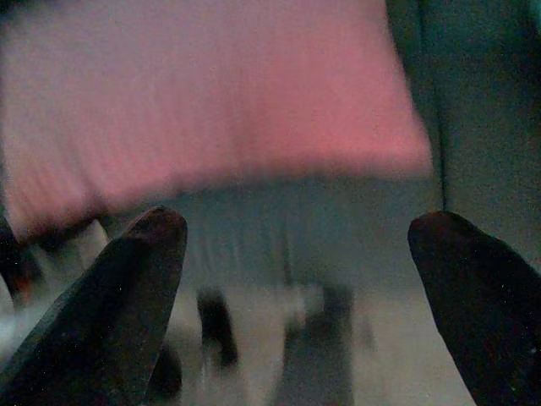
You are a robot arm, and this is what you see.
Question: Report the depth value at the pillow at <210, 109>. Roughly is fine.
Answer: Roughly 31 centimeters

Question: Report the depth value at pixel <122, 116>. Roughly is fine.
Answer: Roughly 33 centimeters

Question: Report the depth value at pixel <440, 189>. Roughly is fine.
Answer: Roughly 32 centimeters

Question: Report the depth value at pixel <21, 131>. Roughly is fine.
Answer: Roughly 37 centimeters

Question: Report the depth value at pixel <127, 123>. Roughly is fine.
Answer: Roughly 33 centimeters

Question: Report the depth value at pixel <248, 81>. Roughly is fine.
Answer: Roughly 30 centimeters

